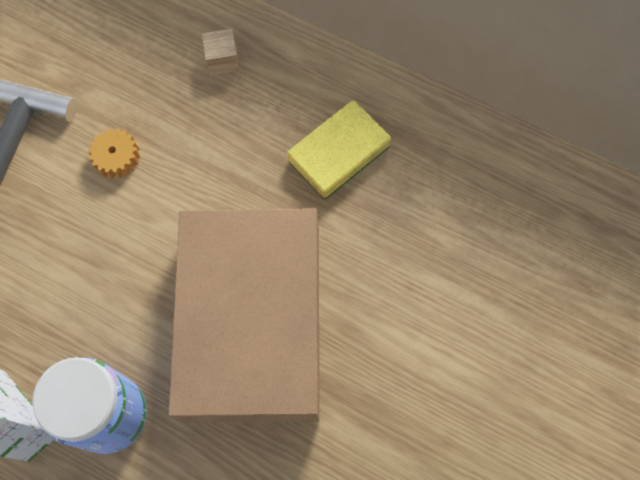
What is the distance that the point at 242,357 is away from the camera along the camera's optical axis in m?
0.796

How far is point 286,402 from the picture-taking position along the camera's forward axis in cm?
78.1

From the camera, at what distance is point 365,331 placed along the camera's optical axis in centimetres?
86.1

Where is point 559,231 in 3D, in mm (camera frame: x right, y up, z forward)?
(255, 9, 888)

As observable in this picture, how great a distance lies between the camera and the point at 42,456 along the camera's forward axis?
83.2 centimetres

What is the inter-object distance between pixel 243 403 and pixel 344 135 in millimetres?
310

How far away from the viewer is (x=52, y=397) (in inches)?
28.77

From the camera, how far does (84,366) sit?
2.423ft

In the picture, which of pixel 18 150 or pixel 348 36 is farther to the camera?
pixel 348 36

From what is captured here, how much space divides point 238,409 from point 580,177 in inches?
17.45

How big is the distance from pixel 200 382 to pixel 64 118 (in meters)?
0.352

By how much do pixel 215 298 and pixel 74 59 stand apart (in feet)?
1.192

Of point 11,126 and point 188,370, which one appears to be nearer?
point 188,370

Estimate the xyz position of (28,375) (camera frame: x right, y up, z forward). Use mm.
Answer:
(-300, -139, 859)

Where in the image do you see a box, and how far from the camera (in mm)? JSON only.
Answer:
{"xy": [246, 317], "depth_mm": 809}

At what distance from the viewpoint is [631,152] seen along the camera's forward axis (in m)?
1.098

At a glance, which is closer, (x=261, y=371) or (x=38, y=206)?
(x=261, y=371)

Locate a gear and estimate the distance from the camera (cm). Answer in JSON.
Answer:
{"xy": [114, 153], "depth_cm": 91.4}

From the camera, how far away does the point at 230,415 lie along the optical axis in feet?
2.560
